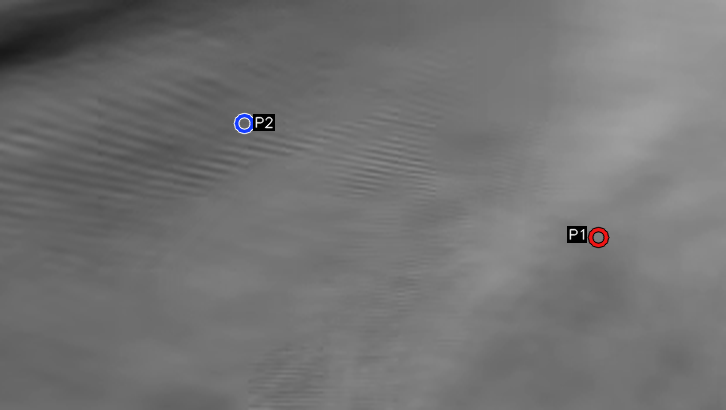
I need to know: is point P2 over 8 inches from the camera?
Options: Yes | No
No

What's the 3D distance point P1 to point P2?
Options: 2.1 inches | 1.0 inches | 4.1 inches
4.1 inches

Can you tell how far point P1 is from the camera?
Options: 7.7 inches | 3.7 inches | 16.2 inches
7.7 inches

